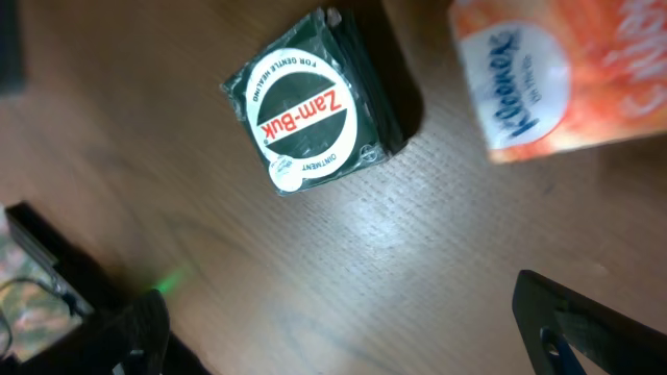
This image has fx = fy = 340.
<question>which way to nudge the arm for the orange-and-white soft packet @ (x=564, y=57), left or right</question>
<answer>right</answer>
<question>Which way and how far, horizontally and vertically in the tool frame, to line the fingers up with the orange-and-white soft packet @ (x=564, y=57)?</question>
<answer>right 6.3 centimeters and up 6.5 centimeters</answer>
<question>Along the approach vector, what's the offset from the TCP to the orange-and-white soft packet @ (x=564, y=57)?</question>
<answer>2.4 centimeters</answer>
